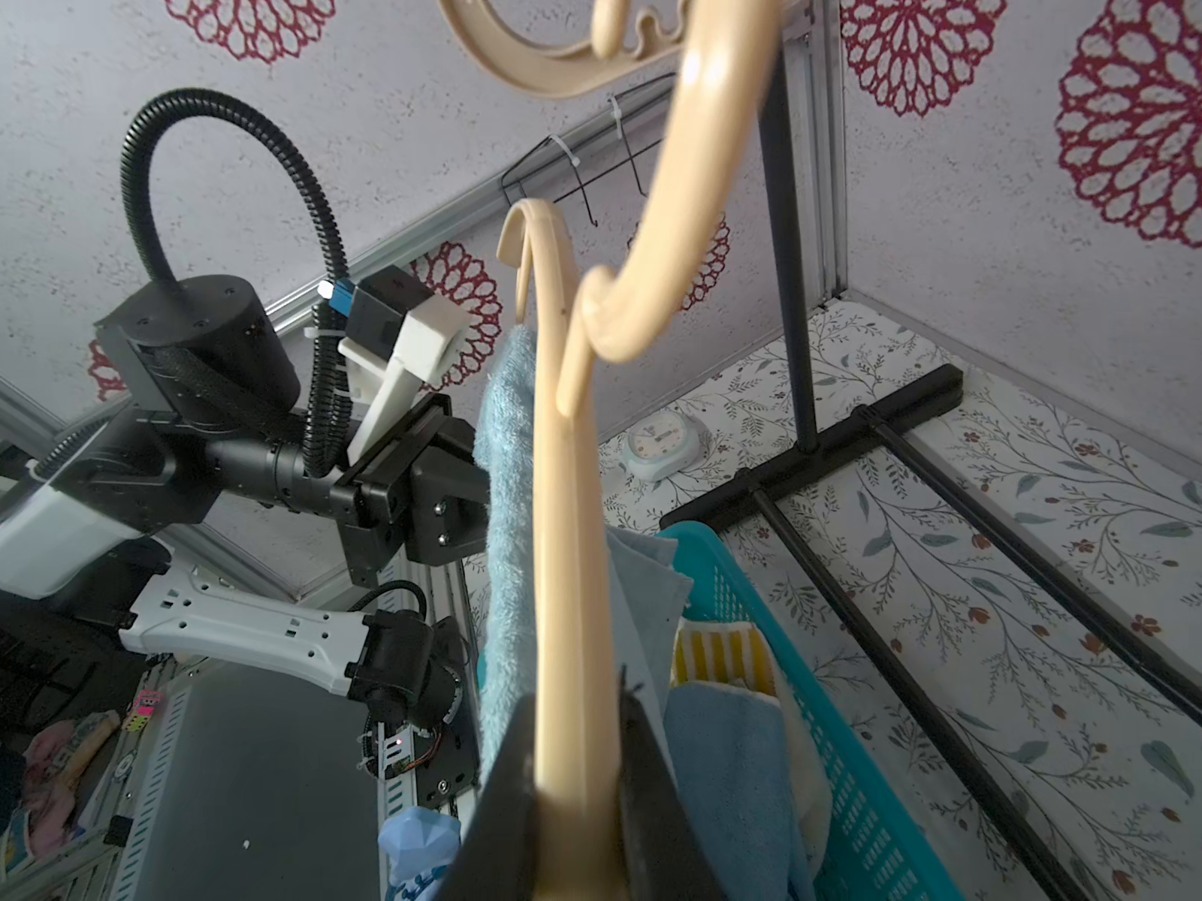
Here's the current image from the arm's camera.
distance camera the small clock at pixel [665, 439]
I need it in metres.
about 0.71 metres
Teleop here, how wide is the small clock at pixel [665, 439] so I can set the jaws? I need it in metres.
about 0.12 metres
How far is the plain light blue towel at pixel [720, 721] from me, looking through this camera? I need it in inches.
about 14 inches
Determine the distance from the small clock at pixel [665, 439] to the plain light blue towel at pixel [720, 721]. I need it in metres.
about 0.39 metres
